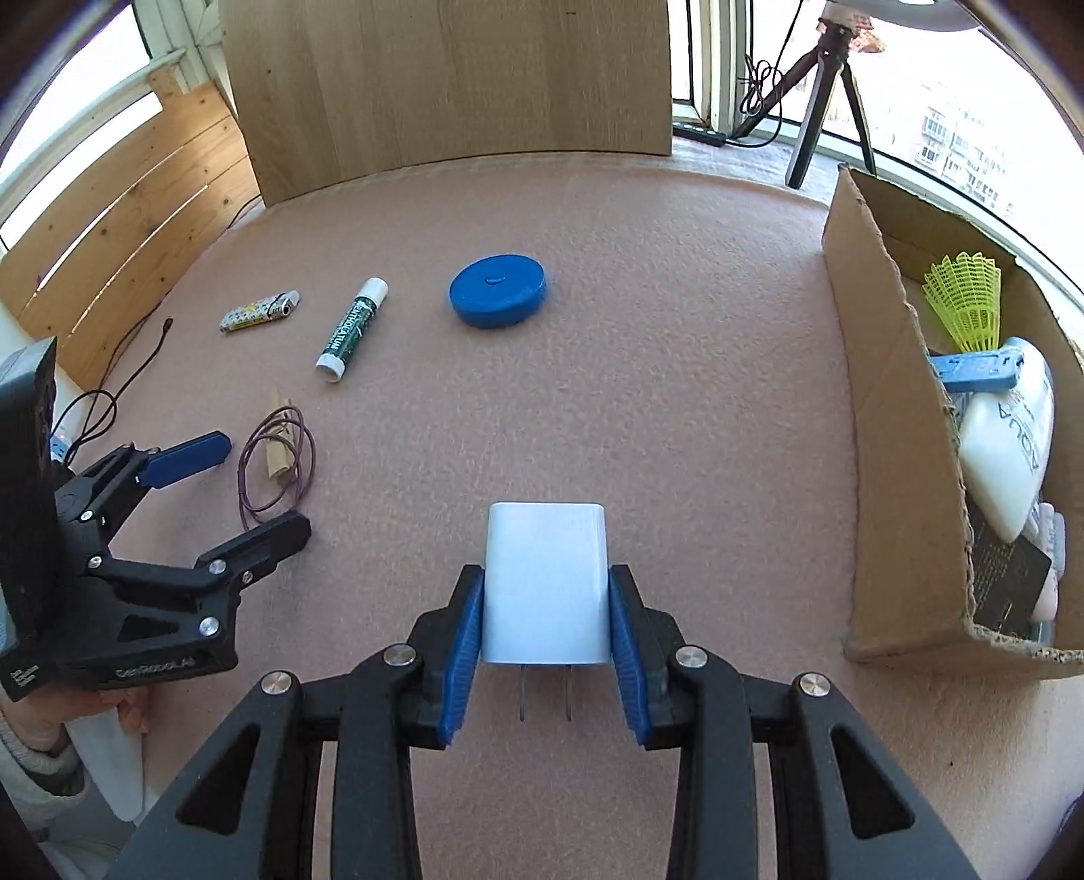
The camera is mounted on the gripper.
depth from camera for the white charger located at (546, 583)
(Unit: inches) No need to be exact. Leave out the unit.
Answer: 4
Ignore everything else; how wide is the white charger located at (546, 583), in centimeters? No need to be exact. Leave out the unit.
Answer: 3
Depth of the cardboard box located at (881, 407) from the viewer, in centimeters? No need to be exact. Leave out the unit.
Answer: 12
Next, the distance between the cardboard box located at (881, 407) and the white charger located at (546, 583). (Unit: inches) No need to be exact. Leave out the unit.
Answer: 5
